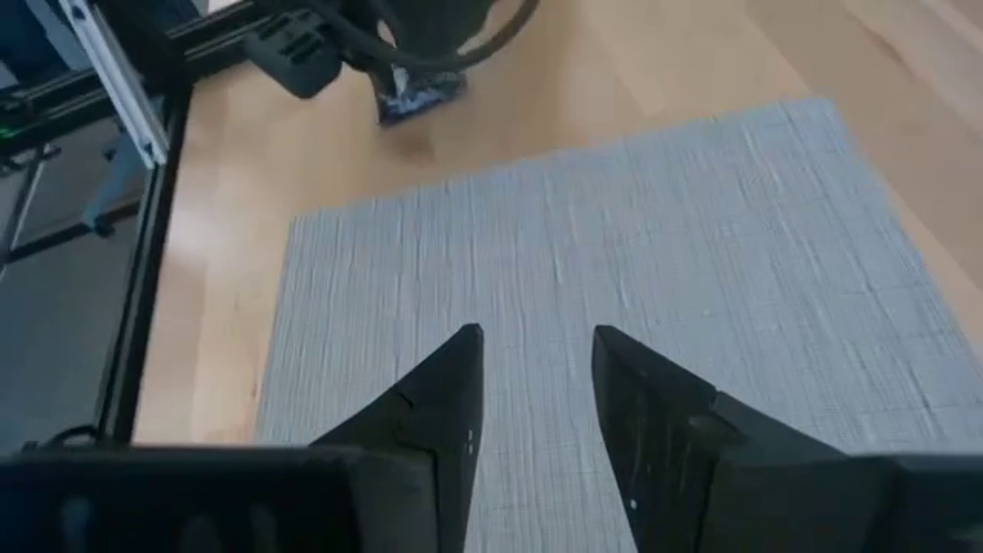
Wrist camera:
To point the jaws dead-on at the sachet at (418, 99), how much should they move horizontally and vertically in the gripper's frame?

7 centimetres left, 5 centimetres up

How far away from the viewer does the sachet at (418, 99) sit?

around 38 centimetres

